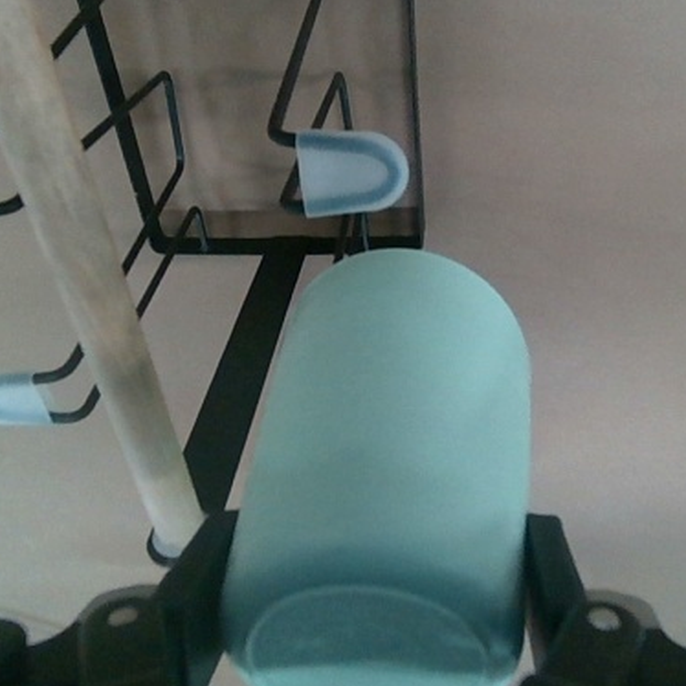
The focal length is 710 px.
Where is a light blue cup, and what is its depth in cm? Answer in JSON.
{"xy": [371, 593], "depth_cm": 11.7}
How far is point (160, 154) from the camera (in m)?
0.32
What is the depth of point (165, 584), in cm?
12.5
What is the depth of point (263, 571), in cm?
12.1
